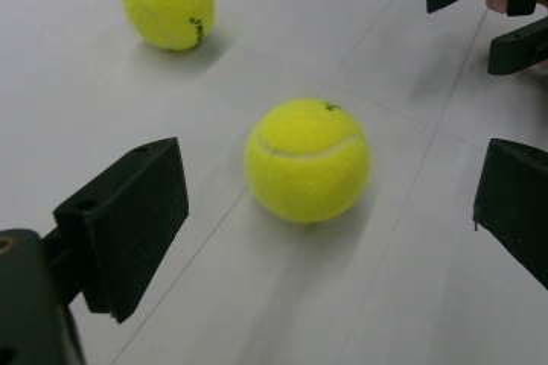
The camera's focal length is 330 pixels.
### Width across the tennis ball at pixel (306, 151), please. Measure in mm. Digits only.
63

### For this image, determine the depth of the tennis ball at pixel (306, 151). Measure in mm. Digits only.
151

